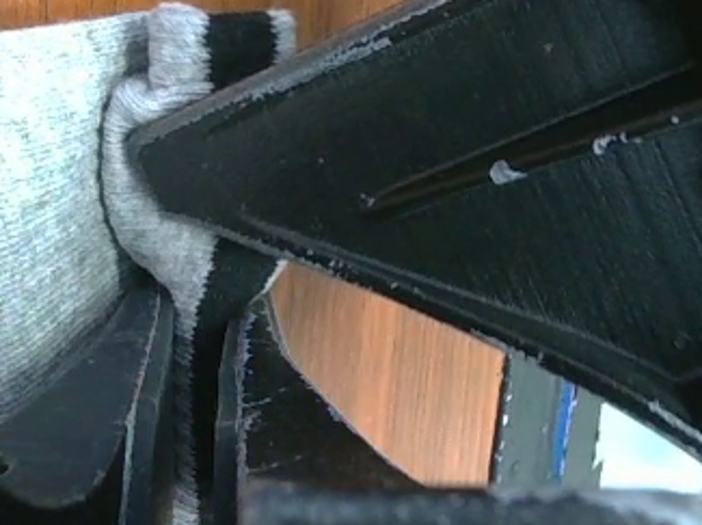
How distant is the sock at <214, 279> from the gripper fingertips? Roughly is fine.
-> 20 mm
